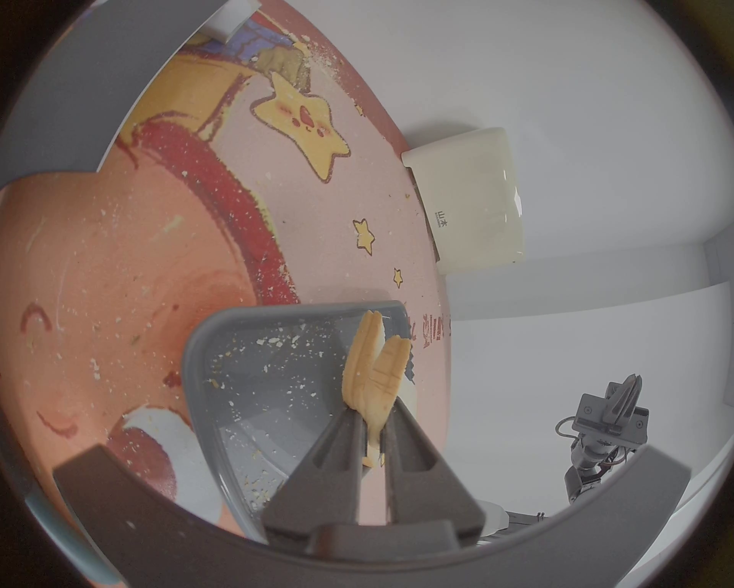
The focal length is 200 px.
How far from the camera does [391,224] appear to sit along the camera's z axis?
20.1 cm

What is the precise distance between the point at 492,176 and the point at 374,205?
201mm

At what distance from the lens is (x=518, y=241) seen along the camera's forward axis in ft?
0.900

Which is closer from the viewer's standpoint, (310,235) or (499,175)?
(310,235)

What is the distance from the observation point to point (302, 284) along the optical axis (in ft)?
0.321

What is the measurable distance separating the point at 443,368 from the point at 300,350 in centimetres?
33.0

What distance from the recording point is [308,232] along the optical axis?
0.104 meters

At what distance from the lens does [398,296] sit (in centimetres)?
19.8

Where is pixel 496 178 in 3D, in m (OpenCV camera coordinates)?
(0.183, -0.167, 0.229)

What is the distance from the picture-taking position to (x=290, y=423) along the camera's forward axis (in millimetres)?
75

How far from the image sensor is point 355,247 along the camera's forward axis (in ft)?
0.464

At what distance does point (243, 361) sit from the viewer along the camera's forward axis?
0.205ft

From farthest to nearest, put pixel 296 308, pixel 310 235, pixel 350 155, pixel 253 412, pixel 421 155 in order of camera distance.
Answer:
pixel 421 155 > pixel 350 155 > pixel 310 235 > pixel 296 308 > pixel 253 412

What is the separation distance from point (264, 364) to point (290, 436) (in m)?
0.036

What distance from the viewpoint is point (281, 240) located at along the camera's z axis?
0.089 metres

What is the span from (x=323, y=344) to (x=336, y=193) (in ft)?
0.329

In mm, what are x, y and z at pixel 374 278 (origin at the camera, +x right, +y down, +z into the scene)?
(4, -13, 159)

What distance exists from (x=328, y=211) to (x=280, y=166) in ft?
0.132

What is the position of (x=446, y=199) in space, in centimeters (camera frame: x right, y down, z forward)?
(12.0, -14.6, 27.6)

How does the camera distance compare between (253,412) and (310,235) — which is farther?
(310,235)

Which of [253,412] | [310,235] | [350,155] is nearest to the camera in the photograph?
[253,412]

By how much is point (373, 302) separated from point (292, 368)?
73 millimetres

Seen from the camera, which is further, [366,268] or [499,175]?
[499,175]
